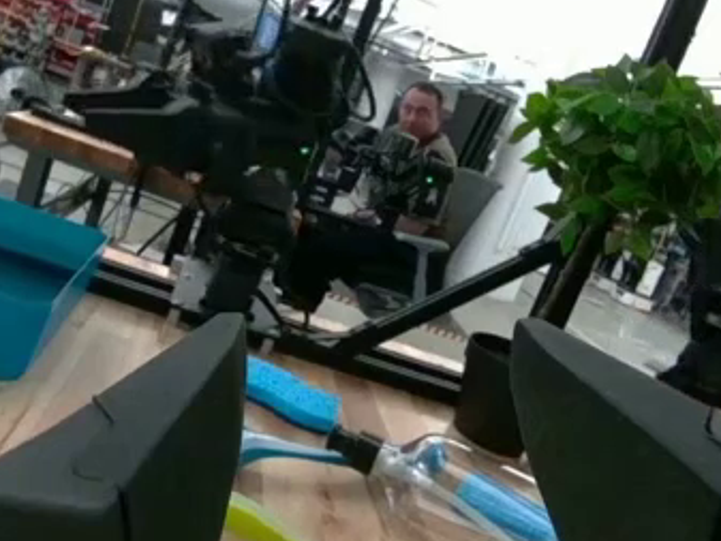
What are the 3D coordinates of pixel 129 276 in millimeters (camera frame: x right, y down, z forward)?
(-273, 7, 809)

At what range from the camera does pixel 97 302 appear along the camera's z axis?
28.65 inches

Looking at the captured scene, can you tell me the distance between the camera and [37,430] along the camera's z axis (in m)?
0.466

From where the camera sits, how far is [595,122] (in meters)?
0.657

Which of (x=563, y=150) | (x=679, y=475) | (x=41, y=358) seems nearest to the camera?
(x=679, y=475)

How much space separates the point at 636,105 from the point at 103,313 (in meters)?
0.556

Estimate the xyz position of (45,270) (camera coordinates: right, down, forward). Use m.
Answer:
(-0.340, 0.000, 0.734)

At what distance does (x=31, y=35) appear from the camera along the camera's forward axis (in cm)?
447.7

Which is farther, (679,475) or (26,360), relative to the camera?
(26,360)

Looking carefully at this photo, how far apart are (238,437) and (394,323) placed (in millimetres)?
718

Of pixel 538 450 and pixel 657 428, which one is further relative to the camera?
pixel 538 450

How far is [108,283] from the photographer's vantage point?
76.0 cm

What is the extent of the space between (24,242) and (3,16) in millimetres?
4600

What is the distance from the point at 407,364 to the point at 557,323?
193mm

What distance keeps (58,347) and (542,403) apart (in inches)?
22.77

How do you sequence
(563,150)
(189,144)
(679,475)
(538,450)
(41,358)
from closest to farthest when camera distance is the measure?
(679,475), (538,450), (189,144), (41,358), (563,150)

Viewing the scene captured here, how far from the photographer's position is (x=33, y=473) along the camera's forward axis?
60mm

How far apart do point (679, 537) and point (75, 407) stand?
20.29 inches

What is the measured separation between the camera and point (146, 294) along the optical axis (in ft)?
2.518

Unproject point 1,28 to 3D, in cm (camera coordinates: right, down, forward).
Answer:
(-243.3, -163.5, 447.8)

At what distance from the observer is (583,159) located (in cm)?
67.1

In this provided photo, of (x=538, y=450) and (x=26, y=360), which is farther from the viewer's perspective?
(x=26, y=360)

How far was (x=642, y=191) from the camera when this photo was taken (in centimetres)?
64.5
